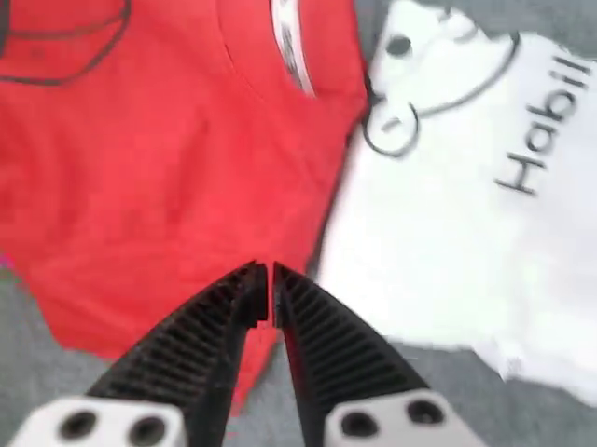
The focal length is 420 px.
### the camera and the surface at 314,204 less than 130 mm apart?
No

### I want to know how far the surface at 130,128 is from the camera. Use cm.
20.2 cm

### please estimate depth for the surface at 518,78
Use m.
0.186 m

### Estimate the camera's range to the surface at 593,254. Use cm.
20.2 cm

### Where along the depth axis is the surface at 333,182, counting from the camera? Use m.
0.201 m

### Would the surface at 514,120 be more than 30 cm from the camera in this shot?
No

